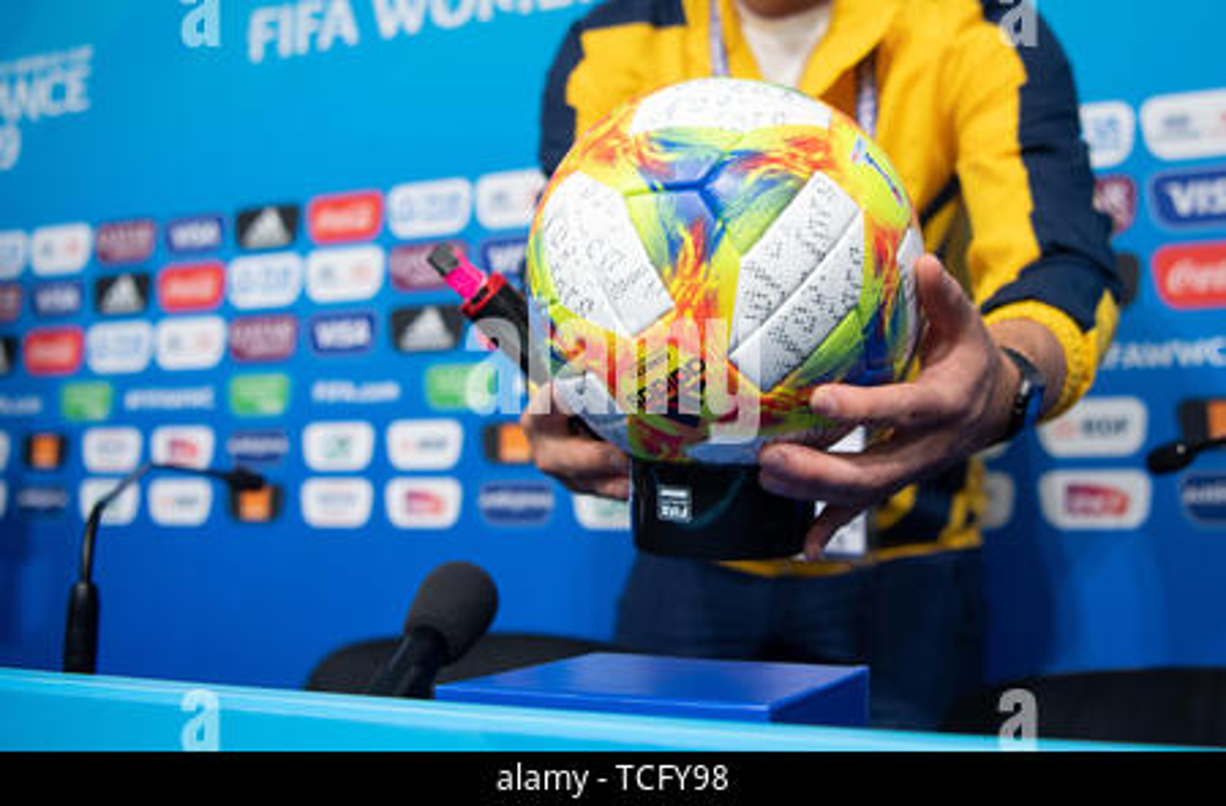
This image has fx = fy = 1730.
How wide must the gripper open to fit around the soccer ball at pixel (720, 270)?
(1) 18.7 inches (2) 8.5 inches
2

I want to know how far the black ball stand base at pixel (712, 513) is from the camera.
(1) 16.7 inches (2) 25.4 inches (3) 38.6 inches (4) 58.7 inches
3

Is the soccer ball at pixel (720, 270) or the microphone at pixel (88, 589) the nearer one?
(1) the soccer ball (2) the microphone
1

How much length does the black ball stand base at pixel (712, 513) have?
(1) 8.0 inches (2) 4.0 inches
2

